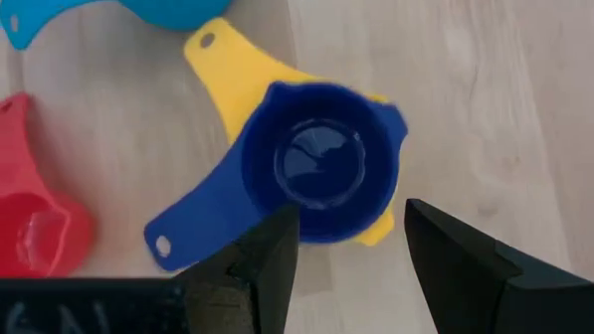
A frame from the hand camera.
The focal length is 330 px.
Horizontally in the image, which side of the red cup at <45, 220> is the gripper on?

Right.

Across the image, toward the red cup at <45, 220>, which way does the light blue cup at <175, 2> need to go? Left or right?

Left.

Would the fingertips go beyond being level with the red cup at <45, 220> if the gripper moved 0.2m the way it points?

Yes.

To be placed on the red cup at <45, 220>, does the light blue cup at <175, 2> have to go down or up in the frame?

Down.

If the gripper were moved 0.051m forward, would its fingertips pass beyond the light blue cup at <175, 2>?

No.

